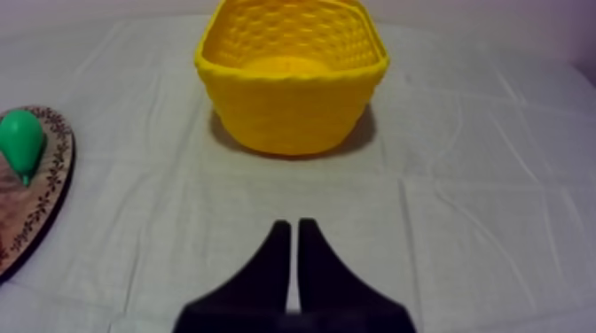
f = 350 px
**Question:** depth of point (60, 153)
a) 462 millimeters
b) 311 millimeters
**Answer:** b)

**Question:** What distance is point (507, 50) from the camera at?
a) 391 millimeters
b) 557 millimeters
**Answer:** b)

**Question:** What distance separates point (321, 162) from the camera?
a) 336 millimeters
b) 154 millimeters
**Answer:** a)

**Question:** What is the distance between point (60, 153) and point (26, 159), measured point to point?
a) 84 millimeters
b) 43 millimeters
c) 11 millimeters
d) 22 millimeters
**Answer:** b)

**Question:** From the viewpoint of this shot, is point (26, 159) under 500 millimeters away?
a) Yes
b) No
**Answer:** a)

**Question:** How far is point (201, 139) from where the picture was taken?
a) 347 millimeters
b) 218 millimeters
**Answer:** a)

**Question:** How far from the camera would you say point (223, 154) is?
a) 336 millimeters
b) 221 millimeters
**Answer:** a)

